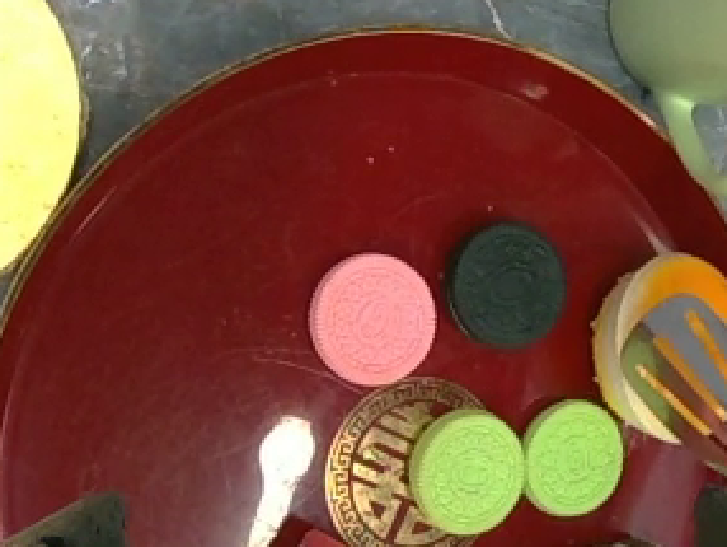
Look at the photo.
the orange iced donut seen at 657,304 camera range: 34.9 cm.
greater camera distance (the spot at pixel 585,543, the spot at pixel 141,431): The spot at pixel 585,543.
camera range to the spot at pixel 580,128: 37.4 cm.
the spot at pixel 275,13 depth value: 33.9 cm.
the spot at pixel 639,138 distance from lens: 36.7 cm.
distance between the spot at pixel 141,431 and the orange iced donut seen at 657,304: 18.2 cm.
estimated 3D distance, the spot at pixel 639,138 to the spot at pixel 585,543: 15.5 cm.
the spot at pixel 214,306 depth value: 32.7 cm.
